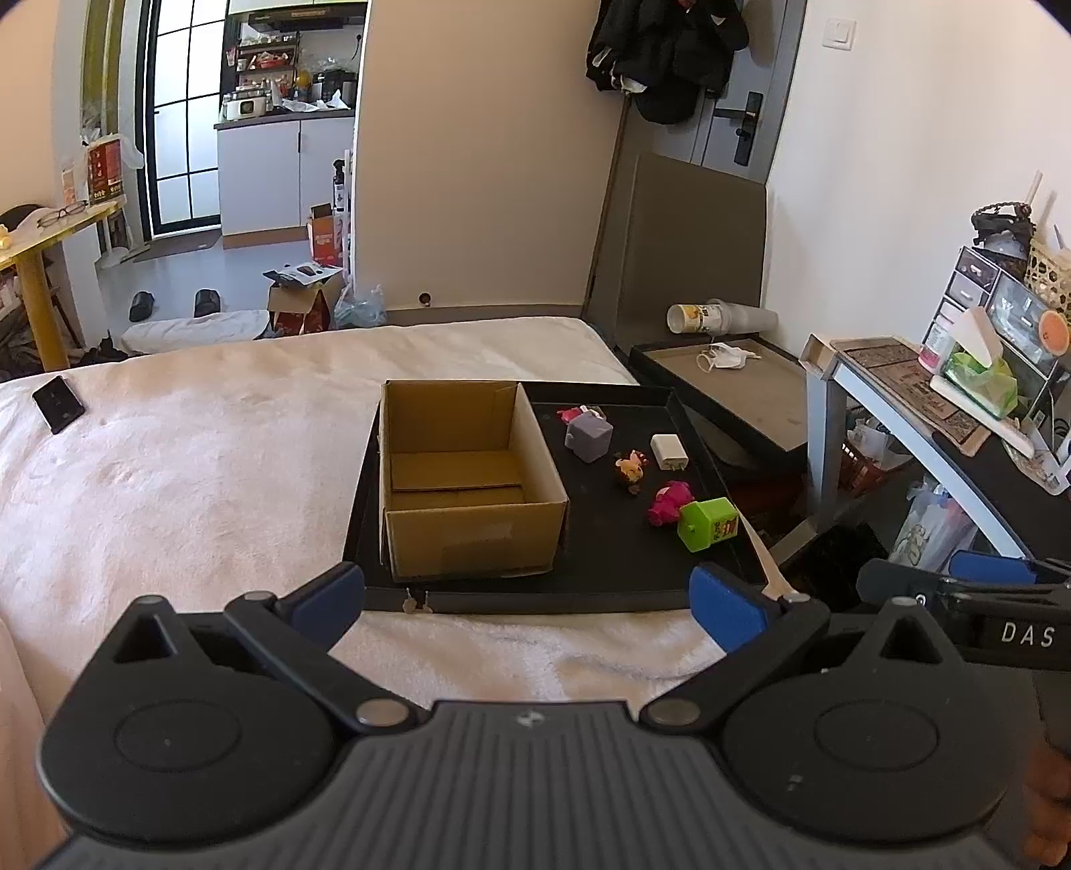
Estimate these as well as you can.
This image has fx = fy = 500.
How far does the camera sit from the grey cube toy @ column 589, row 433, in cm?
59.6 cm
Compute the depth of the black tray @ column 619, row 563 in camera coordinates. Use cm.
49.8 cm
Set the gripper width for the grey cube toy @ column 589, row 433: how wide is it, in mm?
59 mm
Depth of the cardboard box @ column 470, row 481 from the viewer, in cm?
55.0 cm
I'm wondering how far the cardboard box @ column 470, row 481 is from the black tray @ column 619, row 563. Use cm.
18.5 cm
